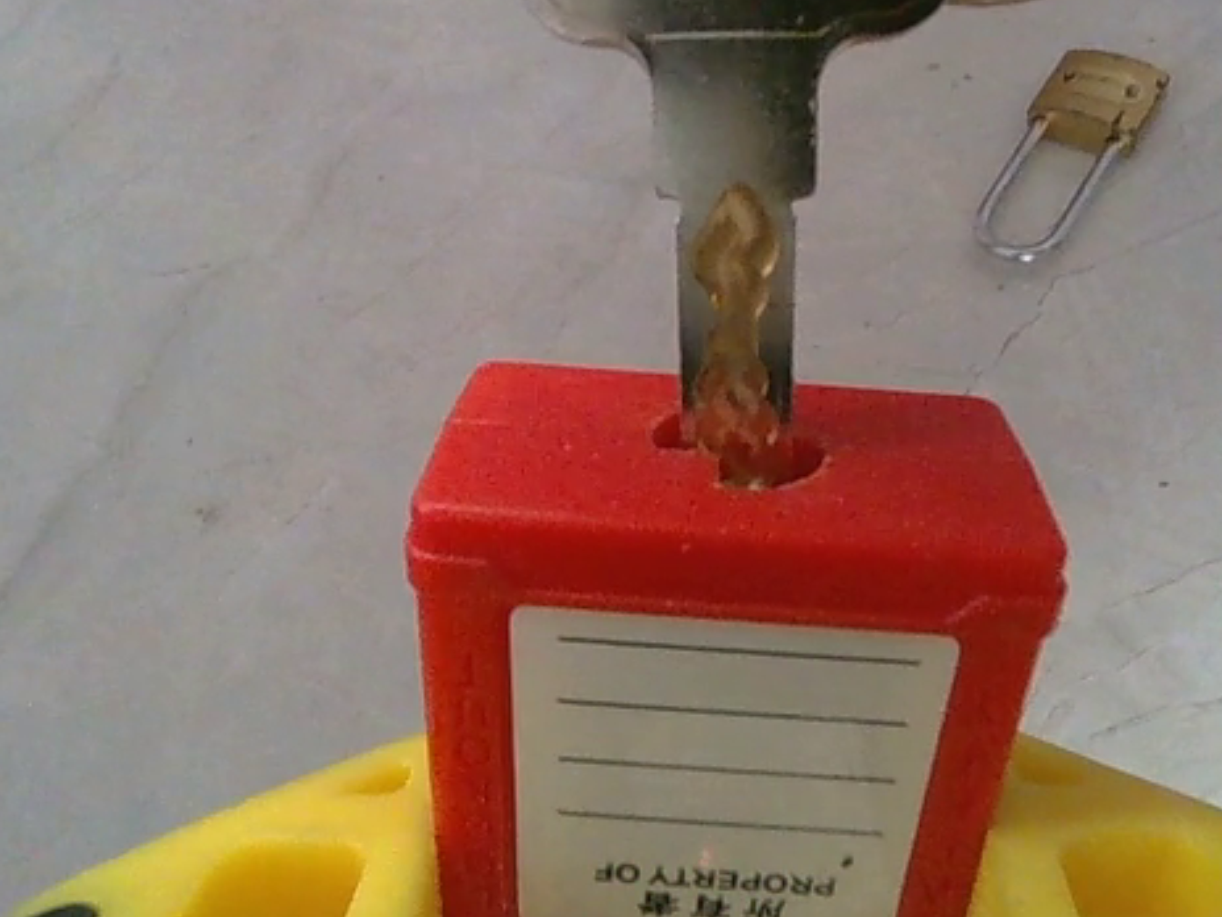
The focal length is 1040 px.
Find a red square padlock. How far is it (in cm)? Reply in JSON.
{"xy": [722, 710], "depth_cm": 6.2}
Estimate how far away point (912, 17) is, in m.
0.058
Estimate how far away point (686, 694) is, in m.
0.062
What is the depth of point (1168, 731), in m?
0.204
